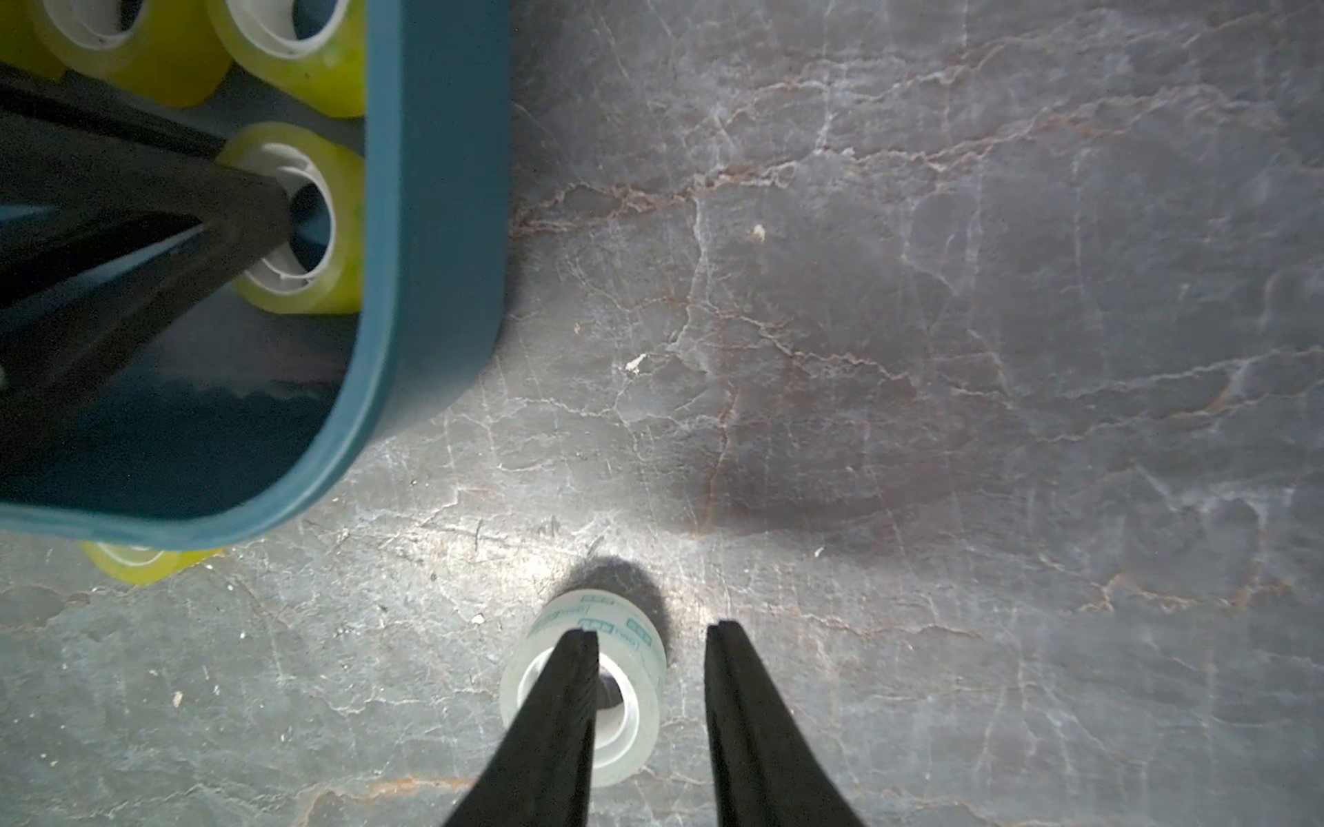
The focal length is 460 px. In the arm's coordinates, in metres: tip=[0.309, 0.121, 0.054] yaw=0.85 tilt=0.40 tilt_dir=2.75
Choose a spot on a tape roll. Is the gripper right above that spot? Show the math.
Tape roll: pixel (632, 659)
Going straight down, the gripper lands at: (675, 566)
Offset right in the image: about -0.010 m
Offset up in the image: about -0.017 m
Image right, in the arm's axes = (cos(yaw), sin(yaw)) = (cos(0.85), sin(0.85)) = (0.660, 0.751)
Image up, in the arm's axes = (-sin(yaw), cos(yaw)) = (-0.751, 0.660)
Move = offset right * image right + offset up * image up = -0.010 * (0.660, 0.751) + (-0.017) * (-0.751, 0.660) = (0.006, -0.019) m
Target = tip + move = (0.309, 0.121) + (0.006, -0.019) = (0.315, 0.102) m
Distance to move = sqrt(0.006^2 + (-0.019)^2) = 0.01992 m
Lined up (within 0.02 m)? 0.01992 < 0.02, so yes
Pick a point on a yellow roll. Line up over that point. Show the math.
Yellow roll: pixel (314, 67)
Going straight down, the gripper lands at: (675, 566)
Offset right in the image: about -0.091 m
Offset up in the image: about 0.128 m
Image right, in the arm's axes = (cos(yaw), sin(yaw)) = (cos(0.85), sin(0.85)) = (0.660, 0.751)
Image up, in the arm's axes = (-sin(yaw), cos(yaw)) = (-0.751, 0.660)
Move = offset right * image right + offset up * image up = -0.091 * (0.660, 0.751) + 0.128 * (-0.751, 0.660) = (-0.156, 0.016) m
Target = tip + move = (0.309, 0.121) + (-0.156, 0.016) = (0.153, 0.137) m
Distance to move = sqrt((-0.156)^2 + 0.016^2) = 0.157 m
Lined up to begin with (within 0.02 m)? 0.157 >= 0.02, so no
